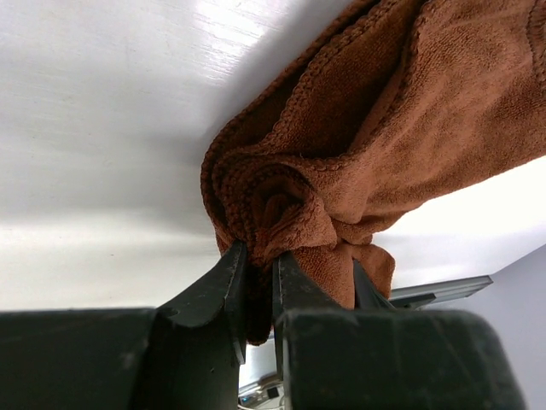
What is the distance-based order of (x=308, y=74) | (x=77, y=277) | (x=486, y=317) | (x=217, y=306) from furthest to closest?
(x=486, y=317)
(x=77, y=277)
(x=308, y=74)
(x=217, y=306)

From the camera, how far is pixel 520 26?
13.4cm

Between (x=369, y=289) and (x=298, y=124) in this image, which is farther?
(x=369, y=289)

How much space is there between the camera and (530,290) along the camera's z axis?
2.099 ft

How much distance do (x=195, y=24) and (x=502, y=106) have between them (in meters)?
0.151

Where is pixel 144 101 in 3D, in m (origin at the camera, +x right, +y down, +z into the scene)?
(-0.045, -0.037, 0.114)

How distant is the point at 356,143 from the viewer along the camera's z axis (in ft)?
0.453

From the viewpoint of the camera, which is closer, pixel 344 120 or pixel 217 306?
pixel 217 306

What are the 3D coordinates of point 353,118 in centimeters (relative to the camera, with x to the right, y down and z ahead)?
(3.2, -3.8, 13.8)

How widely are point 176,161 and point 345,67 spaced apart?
77 millimetres

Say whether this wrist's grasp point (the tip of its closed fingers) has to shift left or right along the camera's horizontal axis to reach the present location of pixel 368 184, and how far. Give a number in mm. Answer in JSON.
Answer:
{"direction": "right", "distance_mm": 53}

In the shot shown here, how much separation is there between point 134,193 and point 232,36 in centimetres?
8.1

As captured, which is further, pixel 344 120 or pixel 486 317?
pixel 486 317

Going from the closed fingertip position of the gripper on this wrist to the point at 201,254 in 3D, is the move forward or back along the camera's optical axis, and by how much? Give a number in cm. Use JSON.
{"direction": "forward", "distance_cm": 6.3}

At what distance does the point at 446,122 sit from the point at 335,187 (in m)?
0.067

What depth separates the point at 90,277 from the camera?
0.625 feet

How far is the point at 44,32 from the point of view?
89 mm

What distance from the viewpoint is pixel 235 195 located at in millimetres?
137

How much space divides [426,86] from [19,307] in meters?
0.240

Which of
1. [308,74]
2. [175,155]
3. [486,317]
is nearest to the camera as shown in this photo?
[308,74]

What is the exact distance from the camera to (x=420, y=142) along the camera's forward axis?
0.162 metres

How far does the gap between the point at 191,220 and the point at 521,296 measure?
0.732 m

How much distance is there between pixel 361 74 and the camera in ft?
0.413

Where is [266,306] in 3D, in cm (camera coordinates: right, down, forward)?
(-0.3, 3.4, 11.7)

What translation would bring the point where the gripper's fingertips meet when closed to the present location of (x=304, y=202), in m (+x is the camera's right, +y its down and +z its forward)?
(0.017, -0.019, -0.016)

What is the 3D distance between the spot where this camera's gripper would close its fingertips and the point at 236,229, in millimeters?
19

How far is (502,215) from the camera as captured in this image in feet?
1.171
